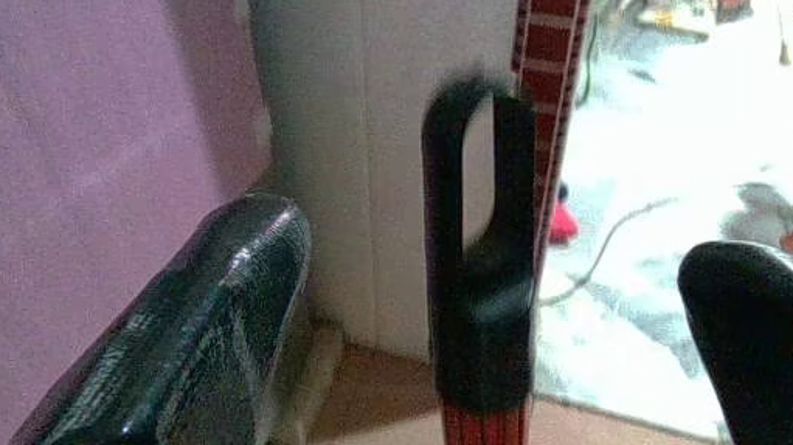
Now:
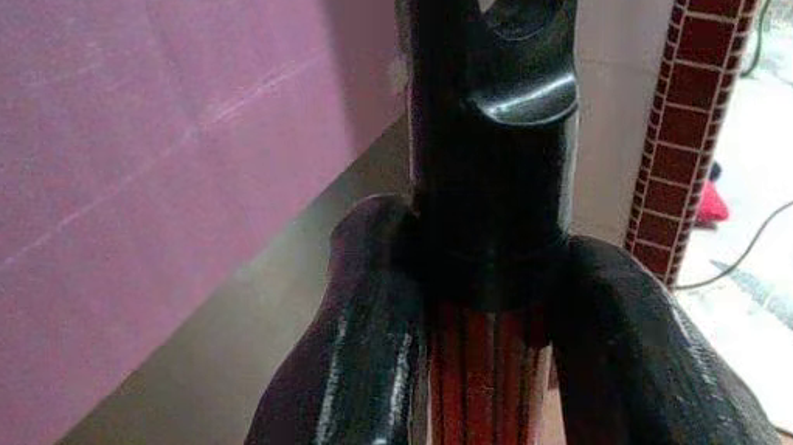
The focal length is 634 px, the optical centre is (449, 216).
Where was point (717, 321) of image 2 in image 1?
[576, 330]
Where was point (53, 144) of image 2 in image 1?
out of view
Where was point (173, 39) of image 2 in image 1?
[33, 114]
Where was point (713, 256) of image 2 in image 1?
[567, 270]
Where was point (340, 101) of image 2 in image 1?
[206, 158]
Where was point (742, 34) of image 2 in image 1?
[570, 80]
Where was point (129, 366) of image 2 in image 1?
out of view
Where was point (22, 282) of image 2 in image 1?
out of view
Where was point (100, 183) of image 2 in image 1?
out of view
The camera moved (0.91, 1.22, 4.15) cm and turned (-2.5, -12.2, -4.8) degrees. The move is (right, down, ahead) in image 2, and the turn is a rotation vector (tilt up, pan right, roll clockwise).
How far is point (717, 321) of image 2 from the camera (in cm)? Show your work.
Match in image 1: (576, 330)
Lens distortion: small
Without the rotation = (576, 330) rotated by (2.5, 12.2, 4.8) degrees = (714, 325)
Parallax in y = 325 - 321 = 4 px, too small to triangulate
Estimated depth: about 106.8 cm
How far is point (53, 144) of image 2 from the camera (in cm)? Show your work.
Match in image 1: out of view, so can't triangulate
Estimated depth: about 36.6 cm
